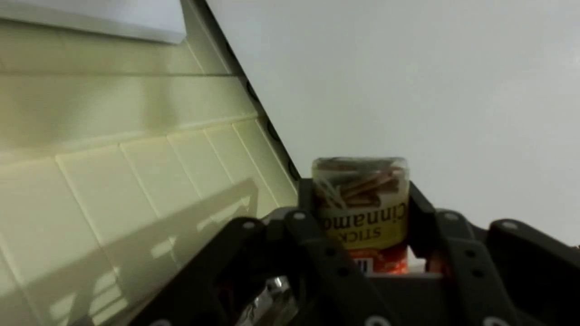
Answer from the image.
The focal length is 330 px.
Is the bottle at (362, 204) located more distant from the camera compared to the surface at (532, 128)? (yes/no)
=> No
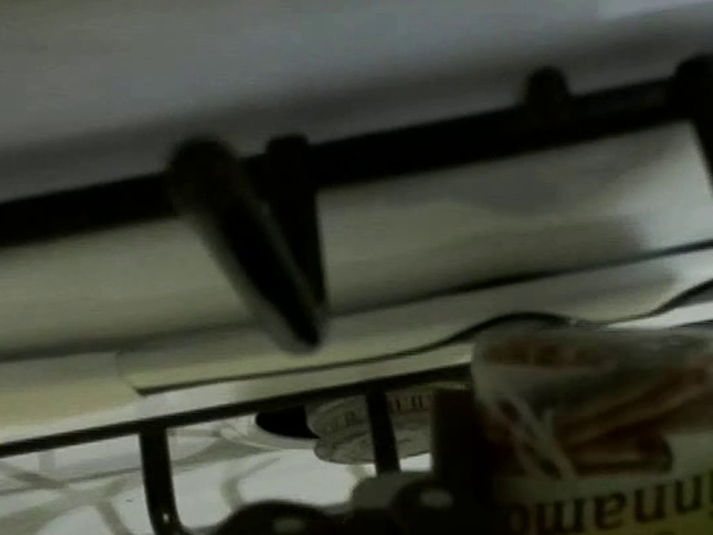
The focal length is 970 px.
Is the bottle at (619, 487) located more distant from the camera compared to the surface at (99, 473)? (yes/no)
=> No
